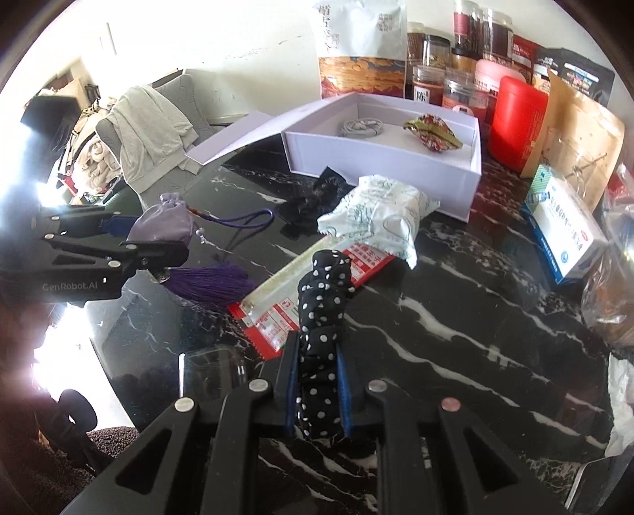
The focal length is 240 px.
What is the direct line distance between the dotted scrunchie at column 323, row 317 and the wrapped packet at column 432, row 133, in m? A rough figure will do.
around 0.31 m
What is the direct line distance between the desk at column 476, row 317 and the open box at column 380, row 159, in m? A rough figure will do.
around 0.18 m
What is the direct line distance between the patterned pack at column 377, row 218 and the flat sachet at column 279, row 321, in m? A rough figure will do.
around 0.10 m
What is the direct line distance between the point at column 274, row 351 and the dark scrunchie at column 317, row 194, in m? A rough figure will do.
around 0.17 m
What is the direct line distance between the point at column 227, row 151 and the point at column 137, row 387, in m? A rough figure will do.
around 0.36 m
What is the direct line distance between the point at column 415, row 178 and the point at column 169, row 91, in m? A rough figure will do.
around 1.03 m
